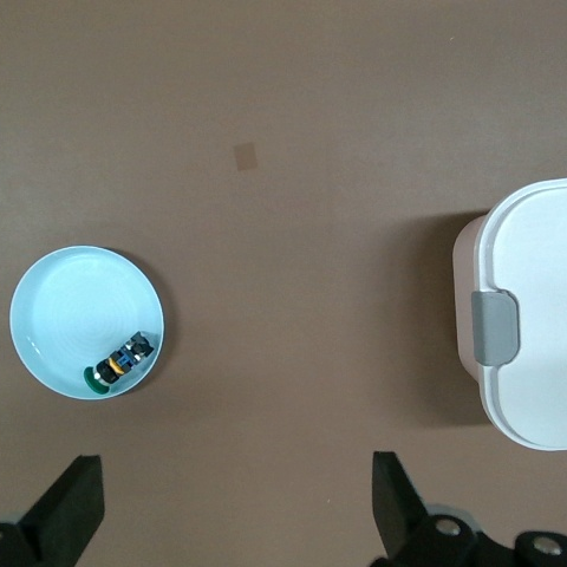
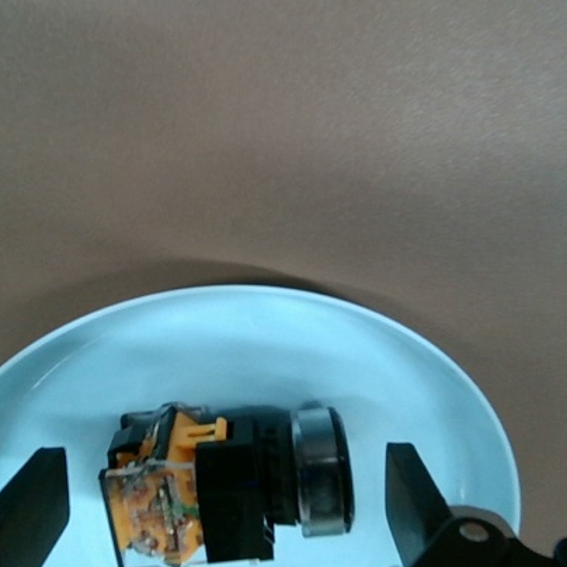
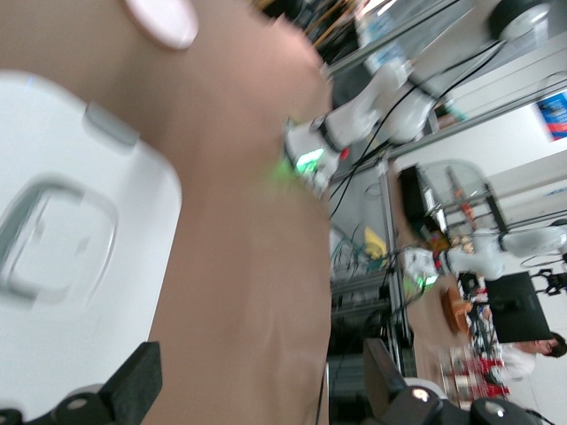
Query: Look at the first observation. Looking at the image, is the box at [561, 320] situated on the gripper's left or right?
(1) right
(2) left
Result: (1) right
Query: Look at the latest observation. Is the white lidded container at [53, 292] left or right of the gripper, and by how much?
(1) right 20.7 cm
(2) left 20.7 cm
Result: (2) left 20.7 cm
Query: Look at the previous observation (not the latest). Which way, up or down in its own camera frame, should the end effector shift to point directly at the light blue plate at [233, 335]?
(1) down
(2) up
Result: (2) up
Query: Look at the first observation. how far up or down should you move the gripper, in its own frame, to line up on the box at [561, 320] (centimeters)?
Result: up 1.5 cm
